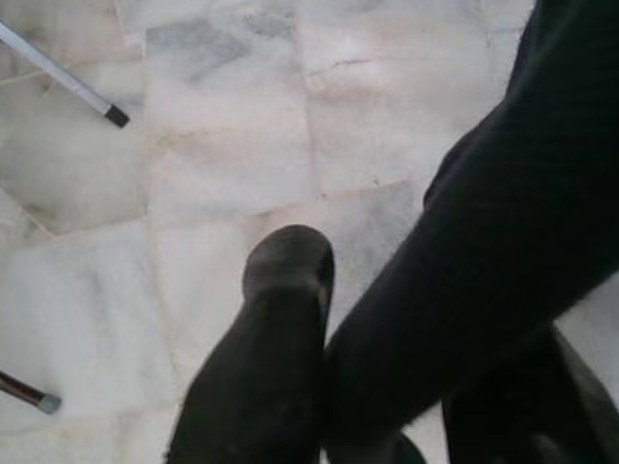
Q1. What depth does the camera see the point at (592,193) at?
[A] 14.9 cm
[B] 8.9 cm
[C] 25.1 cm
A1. B

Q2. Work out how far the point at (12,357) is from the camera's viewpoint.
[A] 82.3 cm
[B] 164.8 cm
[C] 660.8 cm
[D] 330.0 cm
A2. A

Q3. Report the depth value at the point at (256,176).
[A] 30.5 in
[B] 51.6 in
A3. A

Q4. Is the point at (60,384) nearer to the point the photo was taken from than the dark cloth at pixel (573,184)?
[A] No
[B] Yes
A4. A

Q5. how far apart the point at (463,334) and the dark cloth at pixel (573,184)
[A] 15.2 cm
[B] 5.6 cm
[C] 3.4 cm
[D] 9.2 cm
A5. C

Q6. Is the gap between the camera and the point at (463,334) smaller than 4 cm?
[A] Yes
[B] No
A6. B

